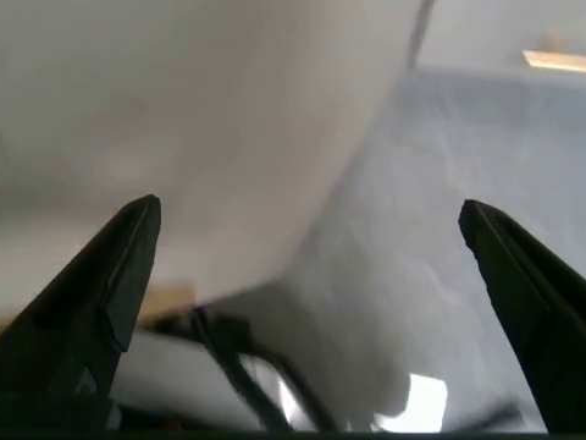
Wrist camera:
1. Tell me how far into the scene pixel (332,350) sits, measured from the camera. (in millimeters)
732
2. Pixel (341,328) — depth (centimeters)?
72.8
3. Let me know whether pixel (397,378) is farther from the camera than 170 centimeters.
no
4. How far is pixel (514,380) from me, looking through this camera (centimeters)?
67.9
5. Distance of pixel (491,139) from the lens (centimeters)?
70.3
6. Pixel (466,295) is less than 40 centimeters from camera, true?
no
